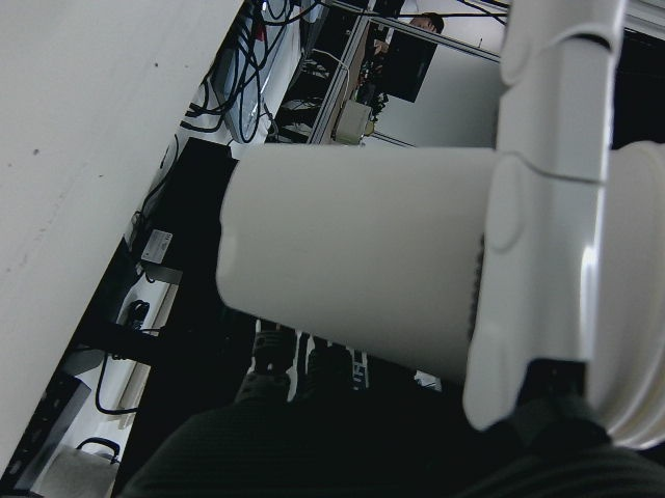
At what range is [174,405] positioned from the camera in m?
0.646

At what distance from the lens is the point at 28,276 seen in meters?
0.359

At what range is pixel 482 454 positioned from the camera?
0.081 meters

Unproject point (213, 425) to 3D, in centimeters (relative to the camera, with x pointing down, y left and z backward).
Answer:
(3.6, 2.5, -9.9)

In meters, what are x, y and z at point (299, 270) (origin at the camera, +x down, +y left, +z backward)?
(0.004, 0.008, -0.115)

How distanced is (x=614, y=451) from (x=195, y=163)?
2.509 ft

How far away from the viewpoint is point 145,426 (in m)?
0.649

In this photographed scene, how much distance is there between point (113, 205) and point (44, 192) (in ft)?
0.340

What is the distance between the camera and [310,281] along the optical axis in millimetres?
114

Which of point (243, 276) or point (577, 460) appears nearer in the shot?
point (577, 460)

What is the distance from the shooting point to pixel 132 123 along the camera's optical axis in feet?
1.422

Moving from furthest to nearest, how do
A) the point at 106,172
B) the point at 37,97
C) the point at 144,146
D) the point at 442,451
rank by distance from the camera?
the point at 144,146, the point at 106,172, the point at 37,97, the point at 442,451

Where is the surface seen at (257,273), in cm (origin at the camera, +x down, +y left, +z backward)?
(0.5, 1.9, -12.1)

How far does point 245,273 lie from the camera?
12.3 cm

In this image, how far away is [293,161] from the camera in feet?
0.408

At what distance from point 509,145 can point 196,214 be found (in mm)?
694

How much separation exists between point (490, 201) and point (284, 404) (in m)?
0.063

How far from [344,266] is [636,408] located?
0.067 metres

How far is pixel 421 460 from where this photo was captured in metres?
0.091

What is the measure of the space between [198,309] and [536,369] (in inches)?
24.35

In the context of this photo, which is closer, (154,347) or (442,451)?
(442,451)

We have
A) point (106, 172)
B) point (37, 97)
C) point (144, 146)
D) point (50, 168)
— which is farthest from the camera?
point (144, 146)

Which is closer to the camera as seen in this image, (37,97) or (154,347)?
(37,97)
